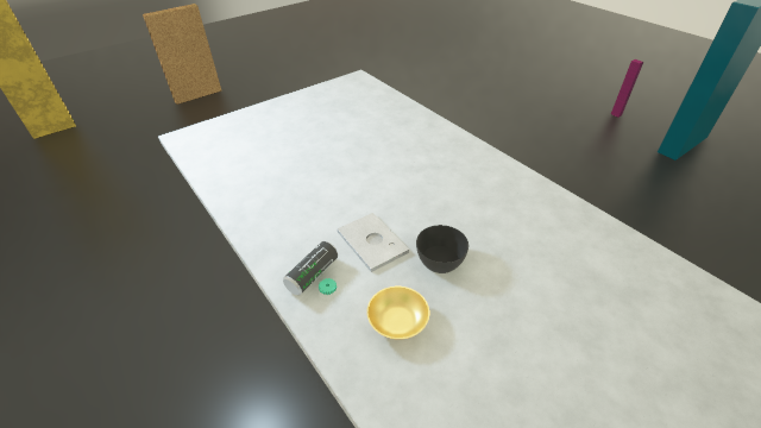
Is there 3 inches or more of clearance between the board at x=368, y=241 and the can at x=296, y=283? No
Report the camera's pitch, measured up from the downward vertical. 47°
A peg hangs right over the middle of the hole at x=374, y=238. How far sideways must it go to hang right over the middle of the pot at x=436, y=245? 7 inches
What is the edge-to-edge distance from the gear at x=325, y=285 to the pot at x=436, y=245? 8 inches
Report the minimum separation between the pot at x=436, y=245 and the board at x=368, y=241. 1 inch
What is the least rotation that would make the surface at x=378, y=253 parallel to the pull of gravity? 90°
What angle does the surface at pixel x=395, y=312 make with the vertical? 89°
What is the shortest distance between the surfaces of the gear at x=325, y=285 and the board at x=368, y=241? 3 inches
